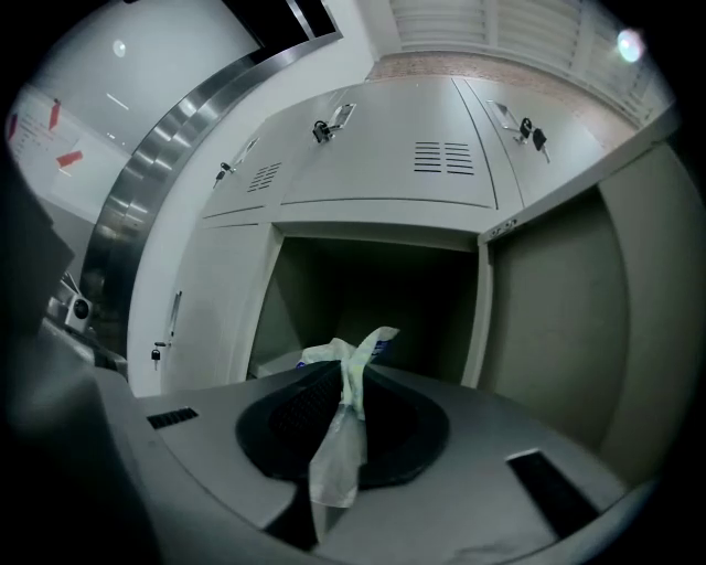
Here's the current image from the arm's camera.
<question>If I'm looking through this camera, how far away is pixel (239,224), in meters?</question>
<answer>roughly 0.241 meters</answer>
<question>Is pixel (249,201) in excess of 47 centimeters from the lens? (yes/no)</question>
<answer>no</answer>
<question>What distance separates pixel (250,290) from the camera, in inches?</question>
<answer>roughly 7.7 inches</answer>
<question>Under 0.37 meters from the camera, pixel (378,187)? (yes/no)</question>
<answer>yes</answer>
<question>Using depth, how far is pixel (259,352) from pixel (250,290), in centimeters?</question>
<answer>roughly 11.0 centimeters</answer>
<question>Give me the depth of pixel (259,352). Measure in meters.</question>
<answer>roughly 0.235 meters</answer>
